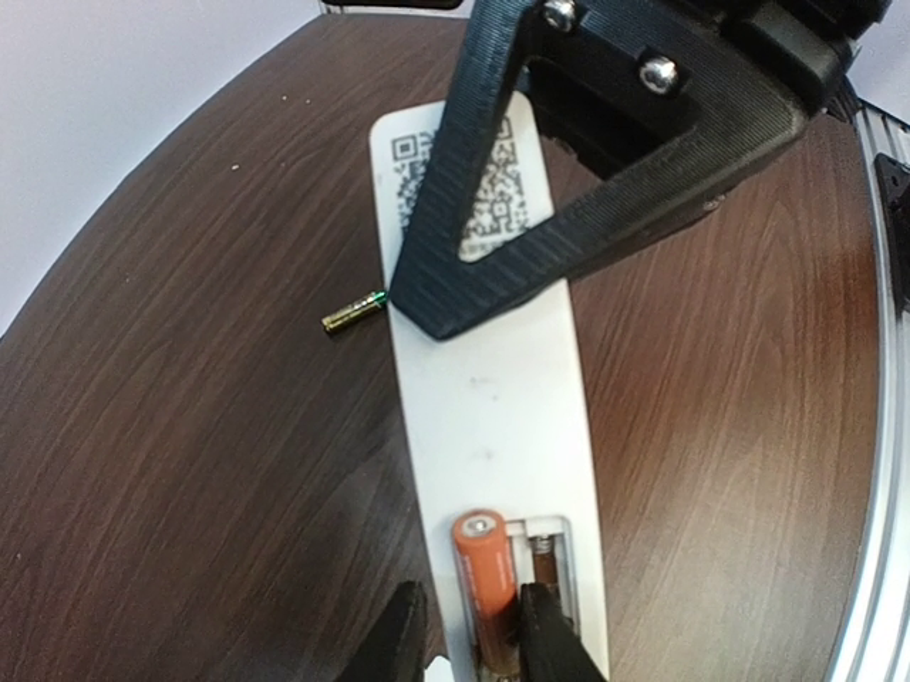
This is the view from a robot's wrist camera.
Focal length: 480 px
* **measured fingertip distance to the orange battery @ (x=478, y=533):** 2 cm
